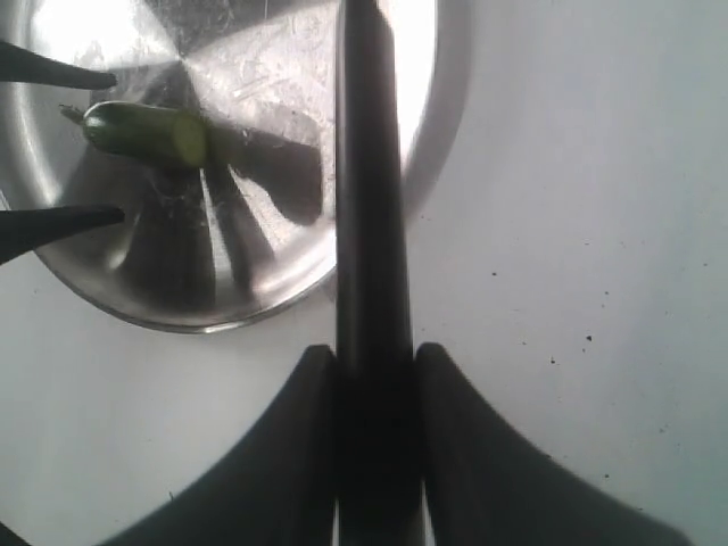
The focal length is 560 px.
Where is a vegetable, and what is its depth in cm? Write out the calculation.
Pixel: (163, 137)
Opposite edges: (130, 156), (138, 103)
Size in the image = √((138 - 130)² + (156 - 103)²) = 54 px
Physical size ≈ 2.6 cm
Distance = focal length × physical size / size in the image = 560 × 2.6 / 54 = 27.0 cm
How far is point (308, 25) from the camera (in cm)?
25.8
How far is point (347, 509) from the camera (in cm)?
6.6
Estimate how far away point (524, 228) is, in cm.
23.2
